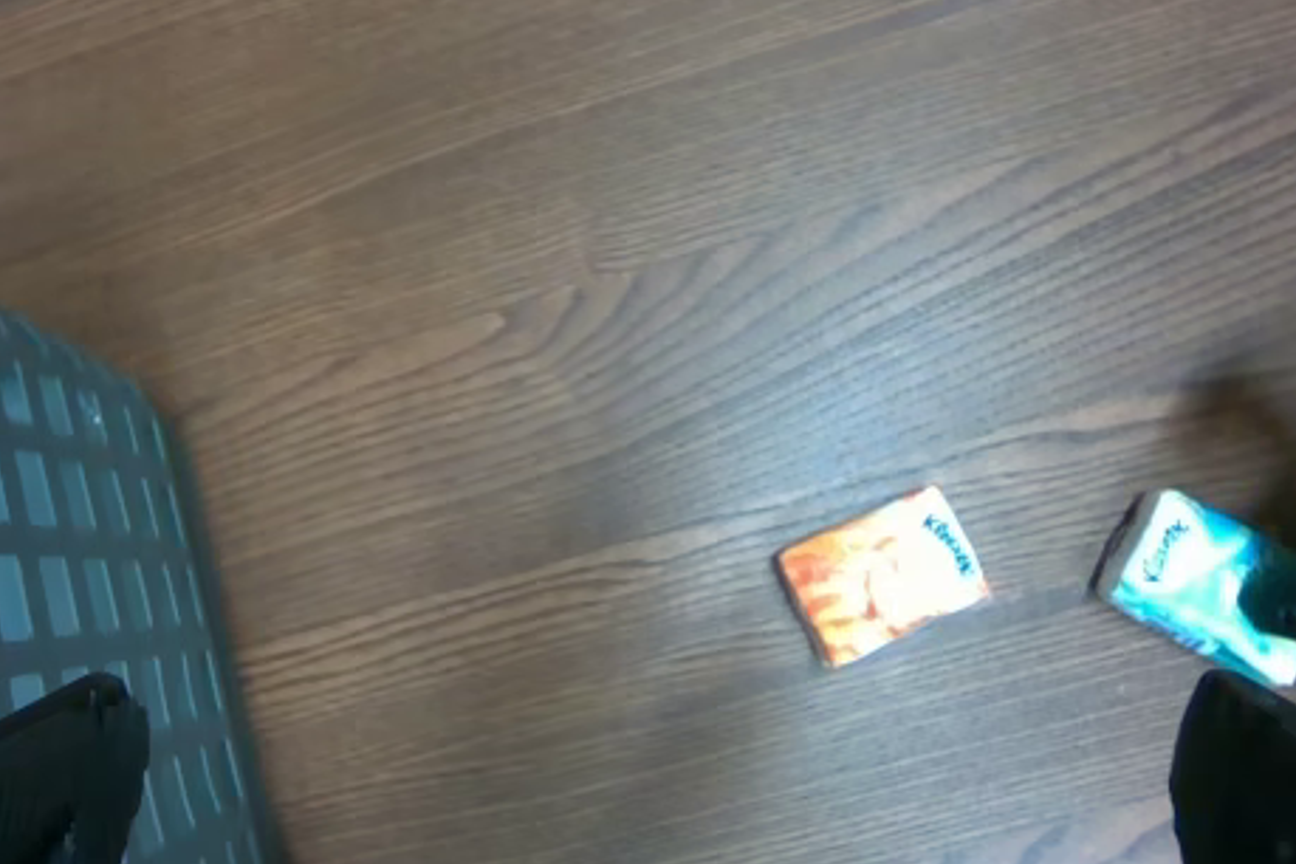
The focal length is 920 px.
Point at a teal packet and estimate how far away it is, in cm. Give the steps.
Pixel: (1181, 554)
Edges: (1186, 646), (1246, 527)
Size in the image = √((1246 - 1186)² + (646 - 527)²) = 133 px
Actual size ≈ 5.3 cm
Distance from the camera = focal length × actual size / size in the image = 920 × 5.3 / 133 = 36.7 cm
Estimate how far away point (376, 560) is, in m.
0.426
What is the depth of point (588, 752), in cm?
40.3
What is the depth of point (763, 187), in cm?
43.9
